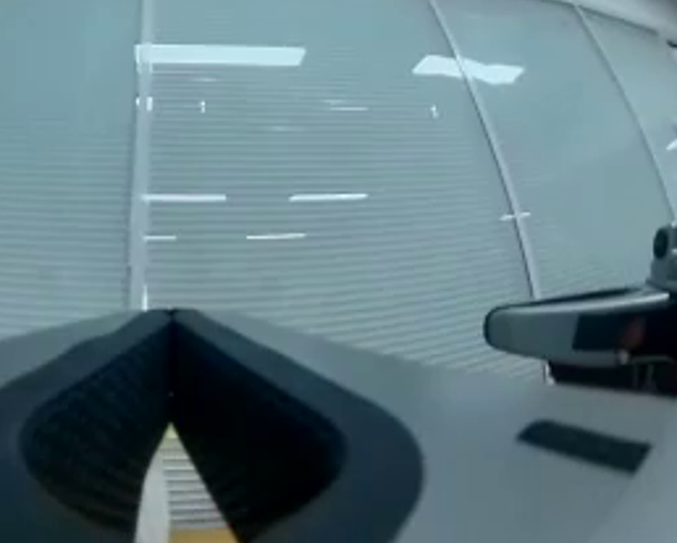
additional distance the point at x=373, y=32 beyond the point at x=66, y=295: 18.0 inches.
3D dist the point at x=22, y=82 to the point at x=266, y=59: 27.9 inches.
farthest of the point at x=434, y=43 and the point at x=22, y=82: The point at x=434, y=43.
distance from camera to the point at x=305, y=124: 41.0 inches.
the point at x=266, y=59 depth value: 40.4 inches.
